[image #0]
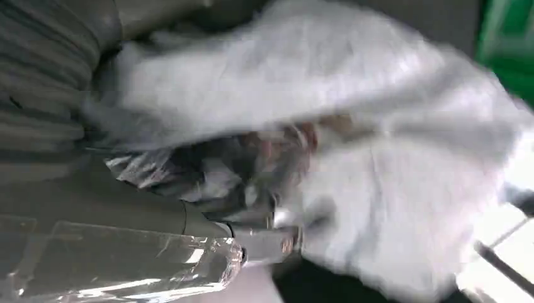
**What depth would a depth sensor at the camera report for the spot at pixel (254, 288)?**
~293 mm.

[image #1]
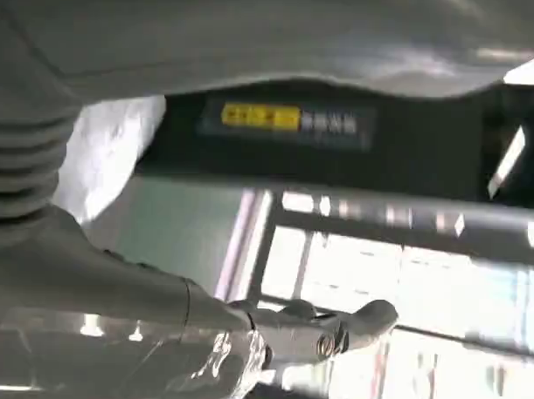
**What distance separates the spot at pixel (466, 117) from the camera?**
~366 mm.

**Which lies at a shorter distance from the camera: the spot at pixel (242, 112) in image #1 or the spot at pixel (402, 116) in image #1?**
The spot at pixel (402, 116) in image #1.

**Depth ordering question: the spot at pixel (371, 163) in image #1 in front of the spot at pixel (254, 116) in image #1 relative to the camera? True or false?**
True.

